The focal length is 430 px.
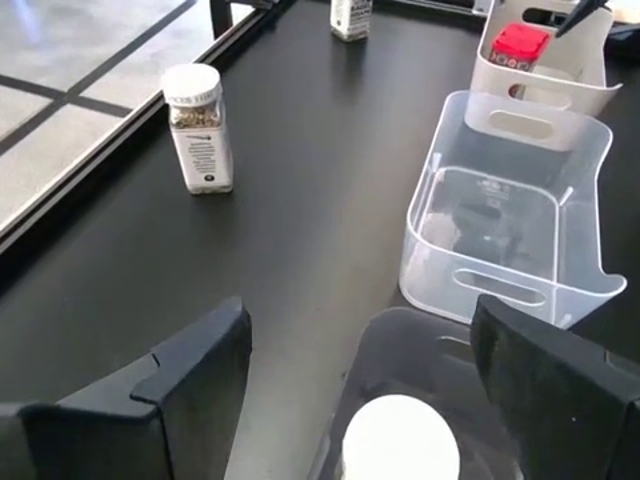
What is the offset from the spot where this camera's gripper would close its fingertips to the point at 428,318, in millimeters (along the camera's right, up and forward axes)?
(51, -24, 133)

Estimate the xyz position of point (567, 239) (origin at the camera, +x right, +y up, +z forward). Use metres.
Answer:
(0.221, 0.001, 0.383)

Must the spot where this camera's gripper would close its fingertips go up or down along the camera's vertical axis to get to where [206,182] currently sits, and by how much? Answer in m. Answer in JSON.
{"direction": "up", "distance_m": 0.075}

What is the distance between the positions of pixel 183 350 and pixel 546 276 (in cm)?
37.6

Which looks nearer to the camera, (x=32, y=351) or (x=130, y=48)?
(x=32, y=351)

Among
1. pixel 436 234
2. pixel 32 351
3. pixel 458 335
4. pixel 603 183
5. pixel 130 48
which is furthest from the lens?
pixel 130 48

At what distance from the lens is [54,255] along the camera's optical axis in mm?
374

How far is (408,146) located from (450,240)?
5.43 inches

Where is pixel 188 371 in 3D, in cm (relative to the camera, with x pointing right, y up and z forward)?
(-2.0, -2.0, 6.7)

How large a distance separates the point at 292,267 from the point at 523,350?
0.299 metres

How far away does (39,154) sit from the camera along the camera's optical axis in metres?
1.842

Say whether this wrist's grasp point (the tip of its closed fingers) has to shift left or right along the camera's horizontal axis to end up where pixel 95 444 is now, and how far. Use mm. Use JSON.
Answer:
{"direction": "left", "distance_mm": 33}

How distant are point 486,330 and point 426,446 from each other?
9.9 cm

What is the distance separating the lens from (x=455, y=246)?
397 mm

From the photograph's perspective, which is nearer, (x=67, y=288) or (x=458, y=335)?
(x=458, y=335)

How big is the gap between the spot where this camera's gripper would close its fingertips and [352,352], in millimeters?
225

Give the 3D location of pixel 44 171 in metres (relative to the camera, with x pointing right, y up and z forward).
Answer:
(-1.136, 0.283, 1.770)

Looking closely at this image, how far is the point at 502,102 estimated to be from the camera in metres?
0.393

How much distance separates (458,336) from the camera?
24.6 centimetres

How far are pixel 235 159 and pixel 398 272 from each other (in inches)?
8.44

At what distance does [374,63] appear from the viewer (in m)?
0.599

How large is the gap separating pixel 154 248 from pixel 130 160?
128 millimetres

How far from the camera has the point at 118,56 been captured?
94.19 inches

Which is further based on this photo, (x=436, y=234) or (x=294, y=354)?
(x=436, y=234)

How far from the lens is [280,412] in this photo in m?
0.295

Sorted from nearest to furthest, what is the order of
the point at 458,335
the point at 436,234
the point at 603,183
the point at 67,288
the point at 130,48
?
the point at 458,335
the point at 67,288
the point at 436,234
the point at 603,183
the point at 130,48

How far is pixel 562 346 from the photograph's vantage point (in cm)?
7.6
